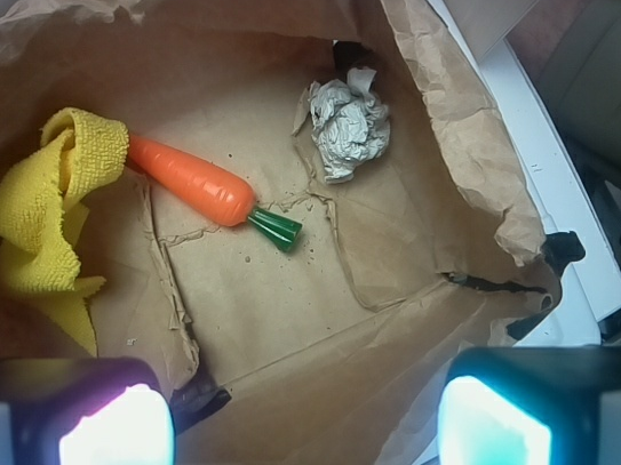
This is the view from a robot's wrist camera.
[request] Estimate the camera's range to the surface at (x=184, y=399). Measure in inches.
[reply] Around 8.4 inches.
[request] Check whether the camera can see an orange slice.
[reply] No.
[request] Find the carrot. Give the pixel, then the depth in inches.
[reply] (x=191, y=182), 8.6 inches
